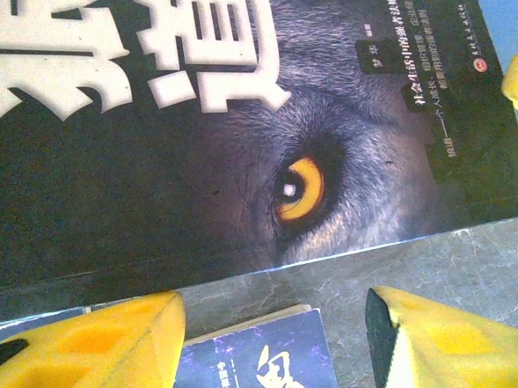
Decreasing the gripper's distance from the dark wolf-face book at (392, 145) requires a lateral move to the right.
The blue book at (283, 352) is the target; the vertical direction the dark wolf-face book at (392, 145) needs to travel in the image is down.
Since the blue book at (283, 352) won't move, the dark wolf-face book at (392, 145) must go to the left in the image to meet it.
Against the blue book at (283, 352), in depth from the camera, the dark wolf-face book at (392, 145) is closer.
